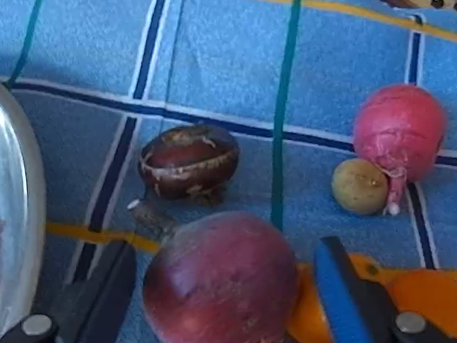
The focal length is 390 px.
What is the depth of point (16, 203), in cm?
13.6
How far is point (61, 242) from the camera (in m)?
0.15
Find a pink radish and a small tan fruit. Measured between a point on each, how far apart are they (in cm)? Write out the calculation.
Pink radish: at (401, 125), depth ≈ 17.2 cm
Small tan fruit: at (358, 184), depth ≈ 17.2 cm
Difference in the image plane ≈ 3.5 cm
Depth difference = 17.2 - 17.2 = 0.0 cm
Total distance = √(difference in the image plane² + depth difference²) = √(3.5² + 0.0²) = 3.5 cm
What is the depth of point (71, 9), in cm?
21.4
